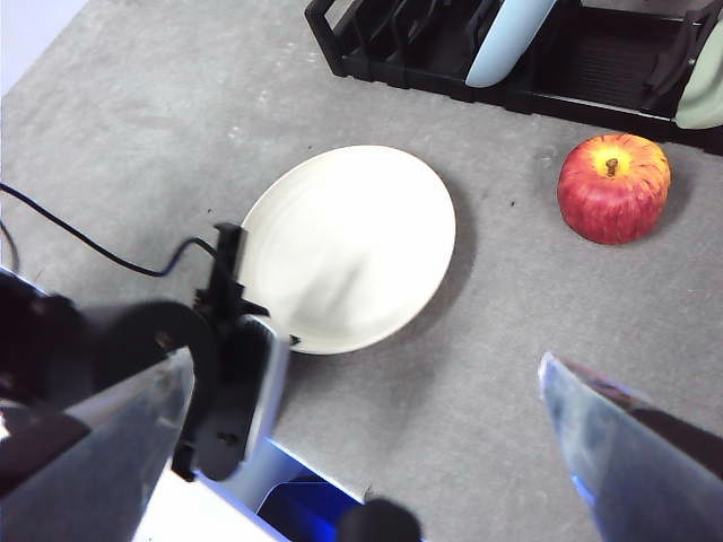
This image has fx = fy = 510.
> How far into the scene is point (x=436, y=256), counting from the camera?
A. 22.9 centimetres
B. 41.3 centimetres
B
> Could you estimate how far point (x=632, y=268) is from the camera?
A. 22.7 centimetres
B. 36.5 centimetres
B
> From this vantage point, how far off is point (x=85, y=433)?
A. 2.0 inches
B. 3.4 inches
B
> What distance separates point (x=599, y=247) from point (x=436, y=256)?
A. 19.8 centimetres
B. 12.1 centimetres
B
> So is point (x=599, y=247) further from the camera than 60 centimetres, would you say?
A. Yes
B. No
B
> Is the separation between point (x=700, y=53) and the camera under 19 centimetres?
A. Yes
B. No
B
